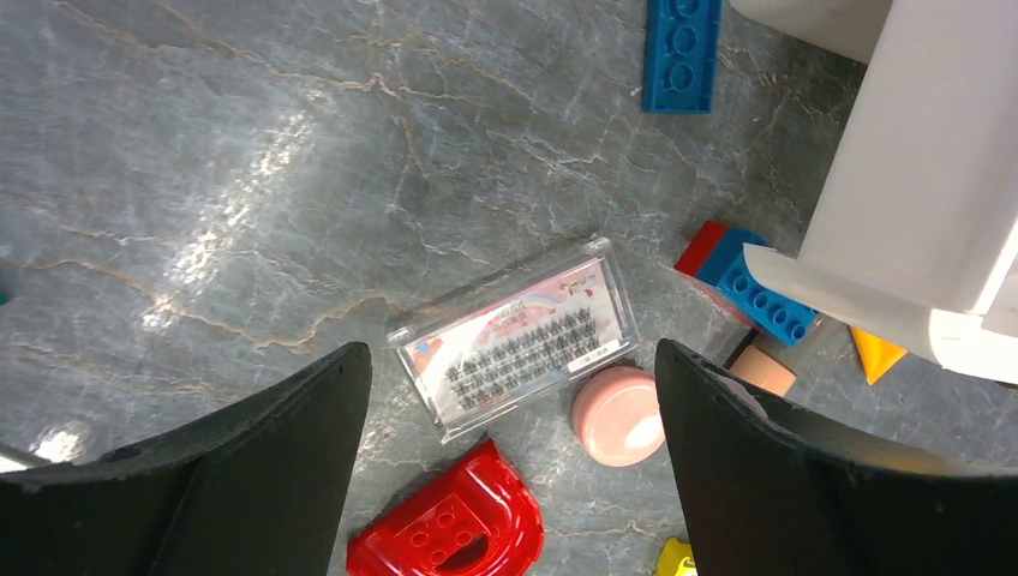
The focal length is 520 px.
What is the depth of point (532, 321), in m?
0.265
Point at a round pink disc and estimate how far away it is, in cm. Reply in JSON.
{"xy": [616, 417], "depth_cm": 27.7}
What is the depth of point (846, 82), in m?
0.279
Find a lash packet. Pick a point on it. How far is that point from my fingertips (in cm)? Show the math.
Where the fingertips would meet: at (510, 354), depth: about 14.9 cm
Lash packet: at (499, 345), depth: about 26.4 cm
Ahead = object depth - fingertip depth = 26.4 - 14.9 = 11.5 cm
Right of the fingertips: about -0.7 cm
Down from the fingertips: about 1.0 cm
Total distance = sqrt(ahead^2 + right^2 + down^2) = sqrt(11.5^2 + (-0.7)^2 + 1.0^2) = 11.6 cm
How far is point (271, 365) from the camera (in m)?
0.238
